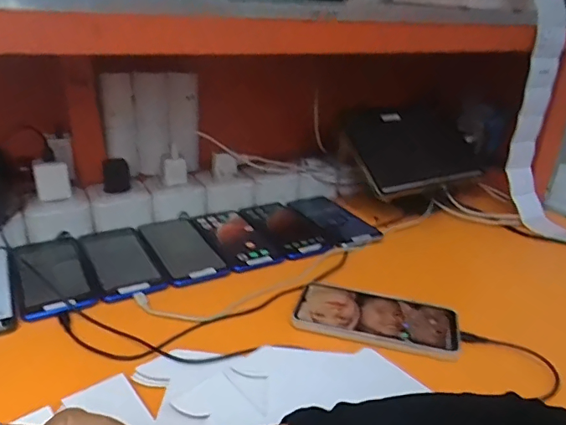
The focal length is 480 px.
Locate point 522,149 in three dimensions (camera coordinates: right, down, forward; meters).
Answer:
(0.387, -0.102, 0.776)

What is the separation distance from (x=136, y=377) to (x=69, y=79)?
1.425 feet

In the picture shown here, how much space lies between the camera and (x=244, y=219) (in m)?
0.724

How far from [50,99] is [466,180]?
676 mm

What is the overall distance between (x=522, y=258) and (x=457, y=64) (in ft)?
1.108

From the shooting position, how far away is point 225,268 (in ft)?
1.935

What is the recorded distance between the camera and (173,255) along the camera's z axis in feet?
2.003

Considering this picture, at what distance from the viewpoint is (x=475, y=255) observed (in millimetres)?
849

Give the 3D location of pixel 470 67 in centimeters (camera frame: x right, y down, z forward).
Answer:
(30.5, -23.6, 77.7)

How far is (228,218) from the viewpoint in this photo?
725 millimetres

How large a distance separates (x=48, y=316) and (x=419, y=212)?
61.8cm

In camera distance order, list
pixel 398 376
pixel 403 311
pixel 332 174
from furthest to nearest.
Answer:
pixel 332 174, pixel 403 311, pixel 398 376

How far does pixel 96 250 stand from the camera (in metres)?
0.609

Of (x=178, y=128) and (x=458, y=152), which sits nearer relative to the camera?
(x=178, y=128)

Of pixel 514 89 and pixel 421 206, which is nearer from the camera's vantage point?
pixel 514 89

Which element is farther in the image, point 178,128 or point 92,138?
point 178,128

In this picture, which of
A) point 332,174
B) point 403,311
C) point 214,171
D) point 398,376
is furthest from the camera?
point 332,174

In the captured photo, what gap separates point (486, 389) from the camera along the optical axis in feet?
1.443

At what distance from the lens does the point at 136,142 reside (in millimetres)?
758

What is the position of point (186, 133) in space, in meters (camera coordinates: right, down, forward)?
(-0.157, -0.128, 0.778)

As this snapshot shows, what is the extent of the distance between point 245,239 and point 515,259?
0.459m

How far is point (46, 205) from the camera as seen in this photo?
0.634m

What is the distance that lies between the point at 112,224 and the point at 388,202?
442mm
